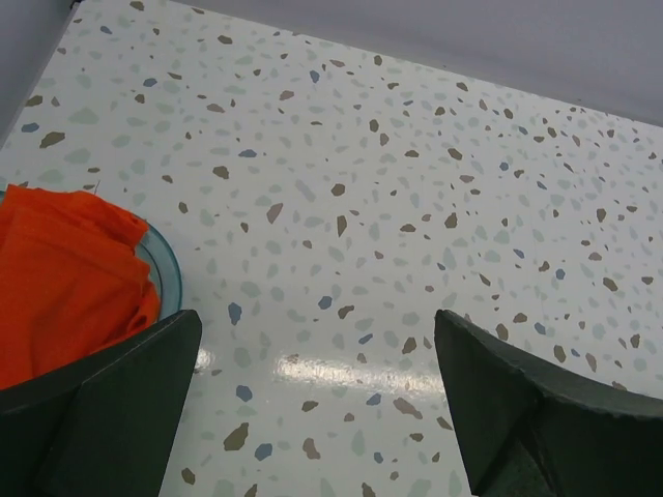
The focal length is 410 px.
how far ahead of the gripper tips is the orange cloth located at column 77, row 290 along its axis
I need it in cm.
7.2 cm
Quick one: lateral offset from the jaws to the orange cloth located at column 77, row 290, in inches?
6.2 in to the left
